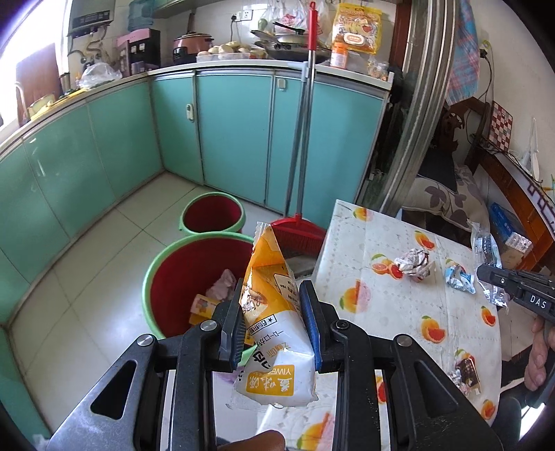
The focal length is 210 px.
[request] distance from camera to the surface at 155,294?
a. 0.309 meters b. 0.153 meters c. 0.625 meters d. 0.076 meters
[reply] a
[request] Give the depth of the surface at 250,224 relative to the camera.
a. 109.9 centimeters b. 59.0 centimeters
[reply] a
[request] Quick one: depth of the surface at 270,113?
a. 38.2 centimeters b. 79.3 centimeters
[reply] b
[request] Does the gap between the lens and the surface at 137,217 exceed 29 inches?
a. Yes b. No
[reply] a
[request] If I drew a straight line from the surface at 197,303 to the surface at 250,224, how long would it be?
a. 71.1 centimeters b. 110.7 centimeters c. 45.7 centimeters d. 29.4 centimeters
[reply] a
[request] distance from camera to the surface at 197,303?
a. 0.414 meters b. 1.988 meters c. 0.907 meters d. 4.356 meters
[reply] a
